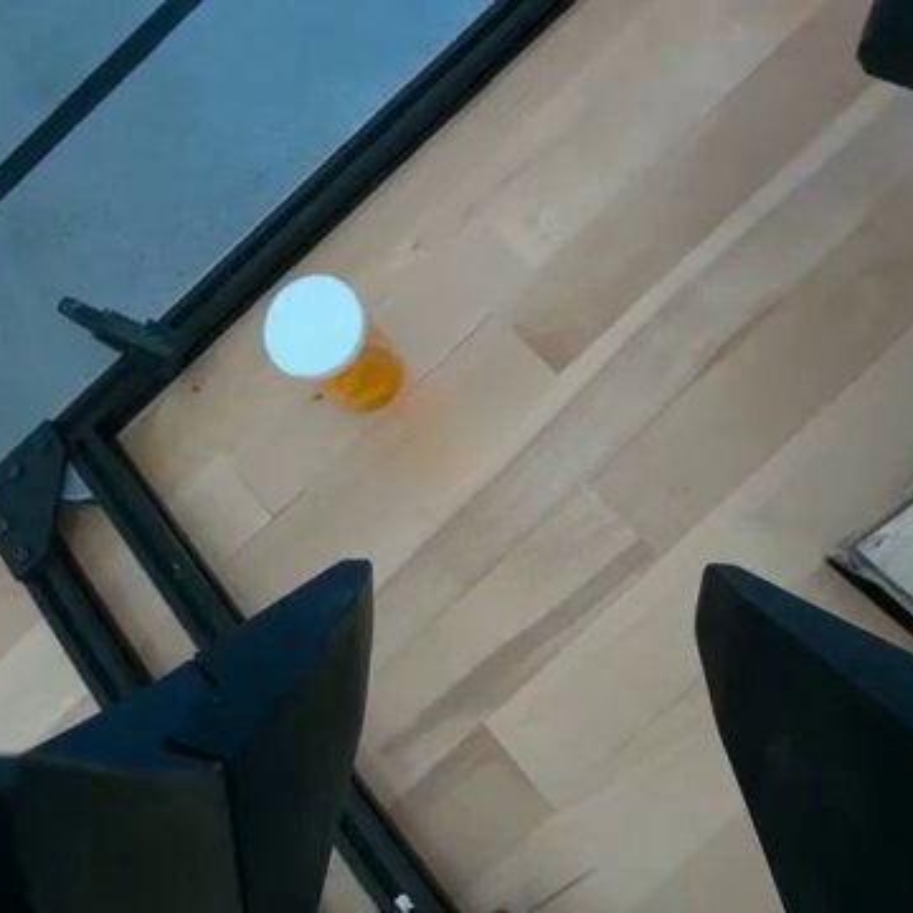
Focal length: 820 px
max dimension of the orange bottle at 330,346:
7.1 centimeters.
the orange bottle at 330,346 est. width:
3.6 centimeters.
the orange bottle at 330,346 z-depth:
34.4 centimeters.
